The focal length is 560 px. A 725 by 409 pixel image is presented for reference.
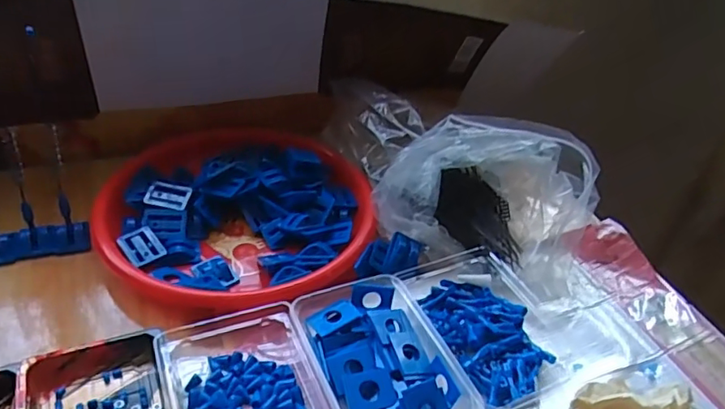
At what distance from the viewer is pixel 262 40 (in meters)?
0.757

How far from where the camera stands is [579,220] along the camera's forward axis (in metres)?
0.637

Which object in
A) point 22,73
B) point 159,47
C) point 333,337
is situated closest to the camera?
point 333,337

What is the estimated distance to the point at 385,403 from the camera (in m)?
0.452

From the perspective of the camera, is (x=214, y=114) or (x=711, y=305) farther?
(x=711, y=305)

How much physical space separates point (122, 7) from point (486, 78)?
626 mm

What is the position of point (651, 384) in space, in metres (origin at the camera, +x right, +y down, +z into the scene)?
(0.266, 0.165, 0.511)

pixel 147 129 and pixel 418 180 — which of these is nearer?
pixel 418 180

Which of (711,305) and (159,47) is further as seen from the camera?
(711,305)

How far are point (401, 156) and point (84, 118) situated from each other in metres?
0.407

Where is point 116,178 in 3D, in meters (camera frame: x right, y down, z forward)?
(-0.287, -0.030, 0.649)

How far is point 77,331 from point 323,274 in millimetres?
239

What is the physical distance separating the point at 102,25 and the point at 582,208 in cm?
59.9

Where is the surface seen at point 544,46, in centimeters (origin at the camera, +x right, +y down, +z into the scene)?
(31.5, -27.3, 96.1)

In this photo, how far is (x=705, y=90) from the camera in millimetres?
1274

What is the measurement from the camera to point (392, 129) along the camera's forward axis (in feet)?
2.100

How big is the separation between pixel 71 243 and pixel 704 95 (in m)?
1.328

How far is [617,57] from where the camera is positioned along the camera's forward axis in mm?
1379

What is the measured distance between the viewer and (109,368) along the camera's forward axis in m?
0.481

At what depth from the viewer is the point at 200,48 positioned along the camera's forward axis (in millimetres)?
738

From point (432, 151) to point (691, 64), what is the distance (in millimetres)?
972

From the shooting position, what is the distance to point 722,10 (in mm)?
1187

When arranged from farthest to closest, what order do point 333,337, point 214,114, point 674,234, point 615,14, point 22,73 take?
point 674,234, point 615,14, point 214,114, point 22,73, point 333,337
